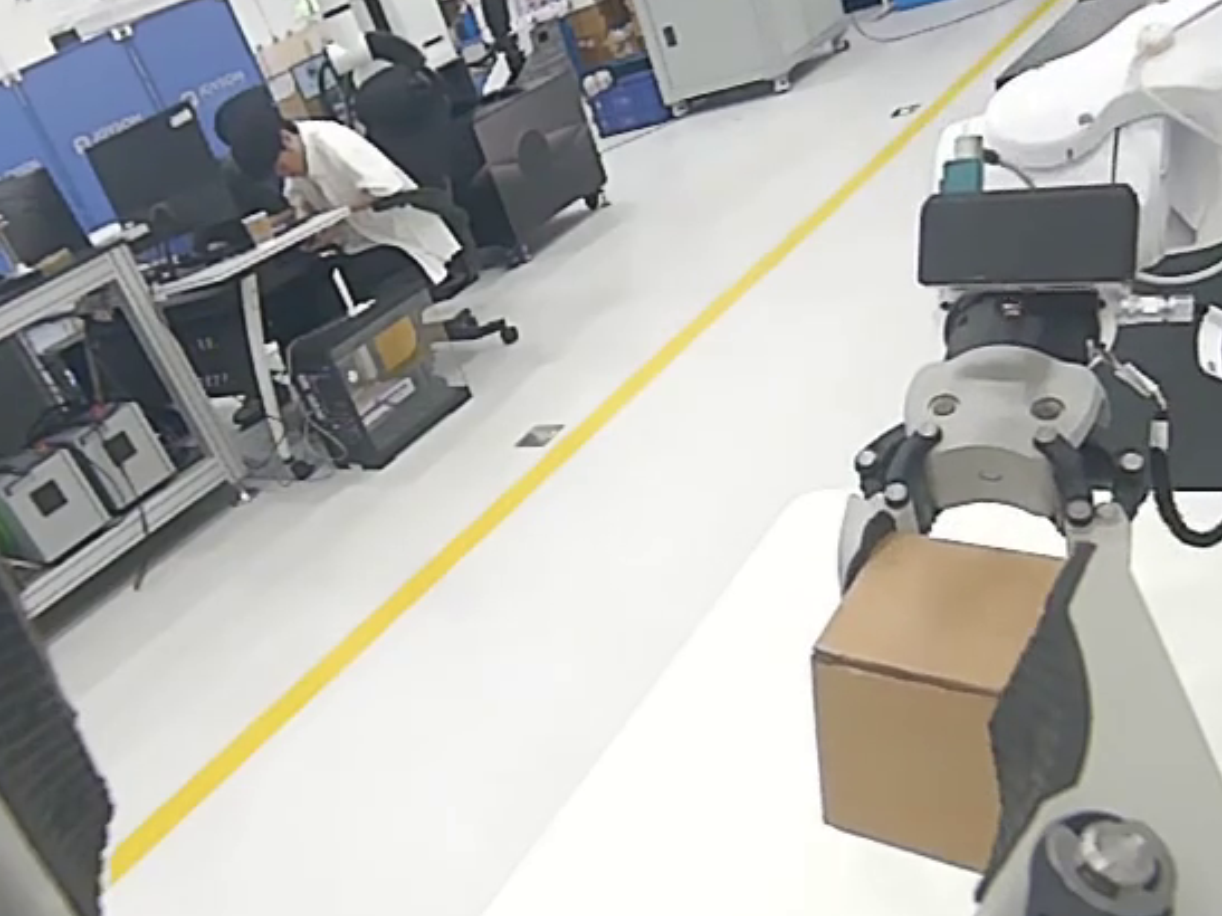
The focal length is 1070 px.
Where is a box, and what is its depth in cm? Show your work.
Pixel: (925, 635)
Opposite edges: (881, 841), (954, 544)
Size in the image = sqrt((954 - 881)**2 + (841 - 544)**2) = 306 px
Physical size ~ 10.8 cm
Distance from the camera = focal length * physical size / size in the image = 1070 * 10.8 / 306 = 37.8 cm
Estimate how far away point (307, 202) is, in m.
3.515
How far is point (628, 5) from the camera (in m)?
5.670
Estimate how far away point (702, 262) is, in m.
3.813
